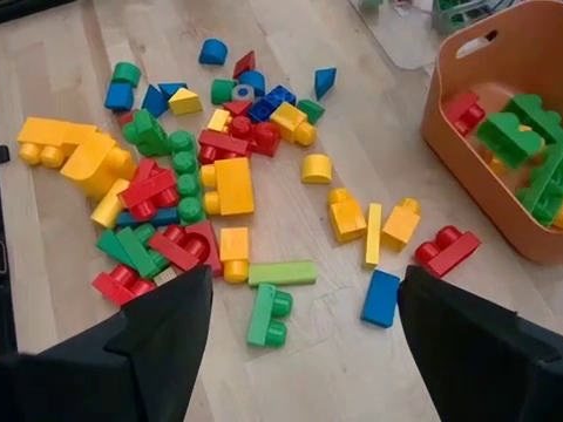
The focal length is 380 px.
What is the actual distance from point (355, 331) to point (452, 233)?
152 mm

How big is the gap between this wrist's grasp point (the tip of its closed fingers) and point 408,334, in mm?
30

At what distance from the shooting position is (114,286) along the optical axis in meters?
0.409

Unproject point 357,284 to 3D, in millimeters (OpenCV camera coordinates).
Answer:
(86, 83, 433)

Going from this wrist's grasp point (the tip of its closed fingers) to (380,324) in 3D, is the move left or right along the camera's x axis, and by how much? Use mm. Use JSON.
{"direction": "right", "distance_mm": 95}

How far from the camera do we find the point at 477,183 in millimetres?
428

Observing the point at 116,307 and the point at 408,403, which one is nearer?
the point at 408,403

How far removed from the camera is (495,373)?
0.220 ft

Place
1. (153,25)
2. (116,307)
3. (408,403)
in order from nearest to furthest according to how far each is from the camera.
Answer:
(408,403), (116,307), (153,25)

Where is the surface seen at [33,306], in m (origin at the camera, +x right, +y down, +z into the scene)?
(-0.291, 0.112, 0.434)

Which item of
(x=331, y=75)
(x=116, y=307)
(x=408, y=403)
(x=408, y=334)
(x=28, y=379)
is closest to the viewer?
(x=28, y=379)

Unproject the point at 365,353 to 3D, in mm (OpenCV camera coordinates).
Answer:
(89, 152, 404)

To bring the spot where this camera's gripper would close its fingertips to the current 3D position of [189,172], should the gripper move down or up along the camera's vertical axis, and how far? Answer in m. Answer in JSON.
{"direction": "up", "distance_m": 0.066}

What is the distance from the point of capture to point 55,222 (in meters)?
0.475

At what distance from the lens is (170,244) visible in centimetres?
42.6

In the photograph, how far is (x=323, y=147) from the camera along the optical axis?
1.652ft

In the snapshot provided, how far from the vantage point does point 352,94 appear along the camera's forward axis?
536 millimetres

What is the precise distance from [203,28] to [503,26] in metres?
0.417

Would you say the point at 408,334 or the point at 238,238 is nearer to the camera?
the point at 408,334

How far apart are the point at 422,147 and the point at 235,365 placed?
0.354 meters

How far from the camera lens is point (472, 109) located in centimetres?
47.7

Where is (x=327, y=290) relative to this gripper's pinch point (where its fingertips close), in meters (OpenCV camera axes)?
(0.044, 0.071, 0.322)

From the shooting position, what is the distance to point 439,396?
8.3 centimetres

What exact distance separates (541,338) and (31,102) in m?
0.666

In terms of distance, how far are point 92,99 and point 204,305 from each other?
1.824 ft

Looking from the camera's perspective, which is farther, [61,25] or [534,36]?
[61,25]

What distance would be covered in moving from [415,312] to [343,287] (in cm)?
34.5
